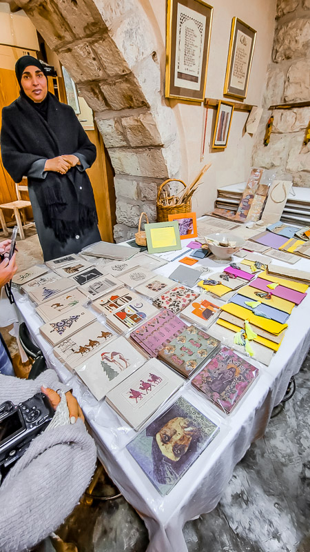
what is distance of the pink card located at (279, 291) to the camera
Roughly 1111 mm.
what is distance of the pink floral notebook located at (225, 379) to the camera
Roughly 769 mm.
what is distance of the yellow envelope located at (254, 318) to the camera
Roughly 959 mm.
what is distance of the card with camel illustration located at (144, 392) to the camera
Roughly 732 mm.
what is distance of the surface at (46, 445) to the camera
Roughly 591 mm.
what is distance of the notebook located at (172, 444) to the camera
Roughly 643 mm.
